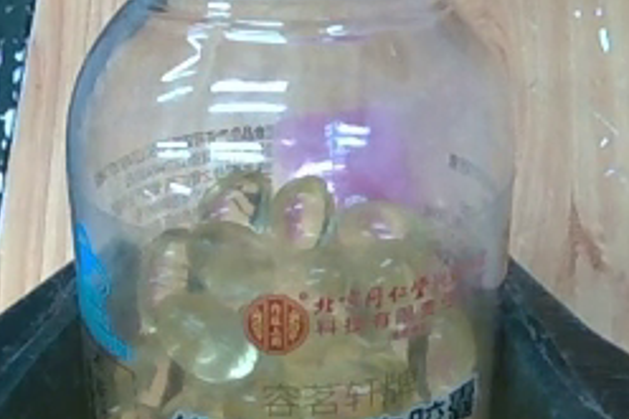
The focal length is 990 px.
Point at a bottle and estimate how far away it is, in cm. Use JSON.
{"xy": [290, 133], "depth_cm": 9.0}
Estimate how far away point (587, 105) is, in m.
0.342
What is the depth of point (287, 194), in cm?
9.1
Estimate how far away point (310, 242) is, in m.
0.092
